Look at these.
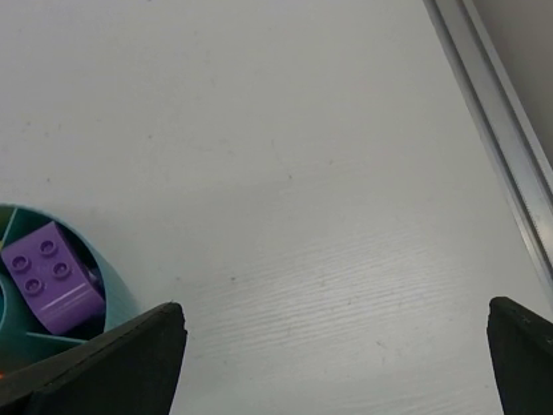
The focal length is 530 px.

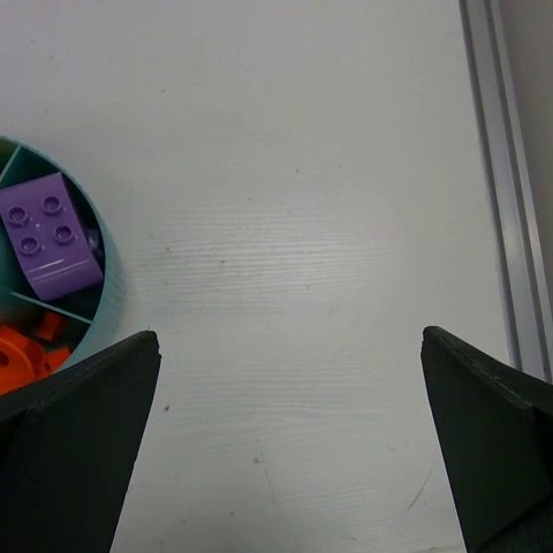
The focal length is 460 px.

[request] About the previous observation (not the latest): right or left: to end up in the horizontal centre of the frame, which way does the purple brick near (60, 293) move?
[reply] Right.
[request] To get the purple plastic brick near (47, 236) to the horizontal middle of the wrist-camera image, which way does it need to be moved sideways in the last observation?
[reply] Right.
